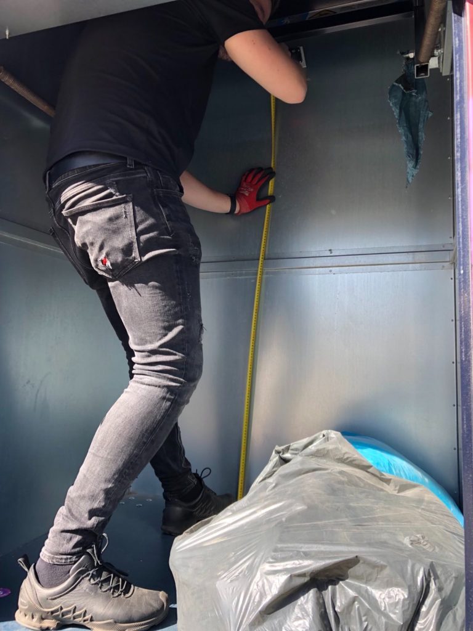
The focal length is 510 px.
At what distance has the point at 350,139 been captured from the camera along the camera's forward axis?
1.83 meters

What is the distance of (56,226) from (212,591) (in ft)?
2.75

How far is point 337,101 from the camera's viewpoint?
1.86 metres

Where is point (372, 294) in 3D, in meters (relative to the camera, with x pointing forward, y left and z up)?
(1.74, -0.46, 0.07)

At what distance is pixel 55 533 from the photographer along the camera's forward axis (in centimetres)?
98

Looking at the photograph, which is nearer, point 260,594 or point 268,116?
point 260,594

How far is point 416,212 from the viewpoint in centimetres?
171

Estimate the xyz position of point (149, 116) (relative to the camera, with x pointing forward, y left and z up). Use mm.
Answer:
(1076, 183, 418)

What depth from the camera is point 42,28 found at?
3.01 feet

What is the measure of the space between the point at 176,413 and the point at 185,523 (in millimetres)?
597

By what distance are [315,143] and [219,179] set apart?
39 cm

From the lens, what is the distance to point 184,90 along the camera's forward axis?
1.16 m

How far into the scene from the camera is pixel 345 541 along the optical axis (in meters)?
0.80

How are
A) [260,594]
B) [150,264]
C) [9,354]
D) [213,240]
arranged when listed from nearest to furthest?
[260,594] < [150,264] < [9,354] < [213,240]

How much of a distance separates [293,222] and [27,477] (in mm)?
1211

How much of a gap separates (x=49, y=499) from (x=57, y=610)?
1.98 ft

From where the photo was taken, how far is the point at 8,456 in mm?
1373

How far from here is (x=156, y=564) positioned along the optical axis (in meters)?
1.30

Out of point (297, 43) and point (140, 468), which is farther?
point (297, 43)

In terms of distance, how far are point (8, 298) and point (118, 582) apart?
782 millimetres

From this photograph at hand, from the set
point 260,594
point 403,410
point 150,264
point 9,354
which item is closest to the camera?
point 260,594

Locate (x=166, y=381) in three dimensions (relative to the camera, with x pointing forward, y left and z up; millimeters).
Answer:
(1013, 138, -131)
